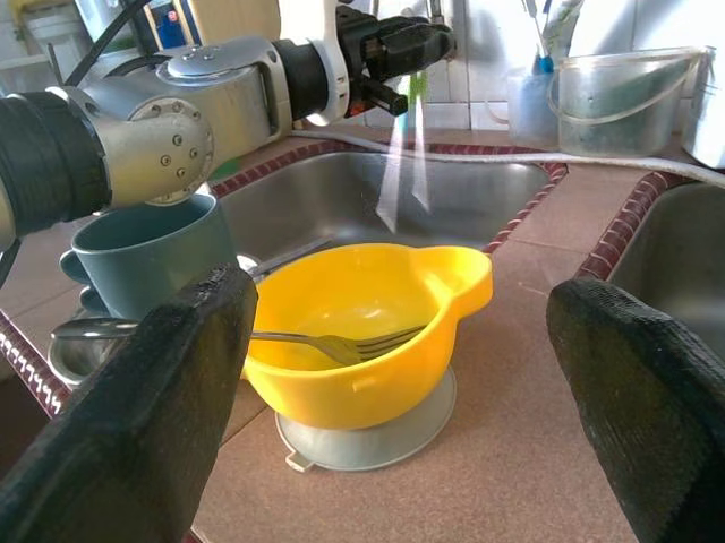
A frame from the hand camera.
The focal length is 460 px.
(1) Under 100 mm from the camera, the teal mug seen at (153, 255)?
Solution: no
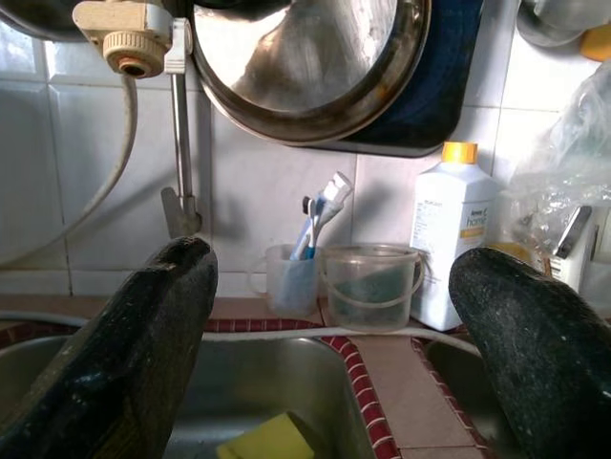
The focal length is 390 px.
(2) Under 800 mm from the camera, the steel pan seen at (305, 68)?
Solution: yes
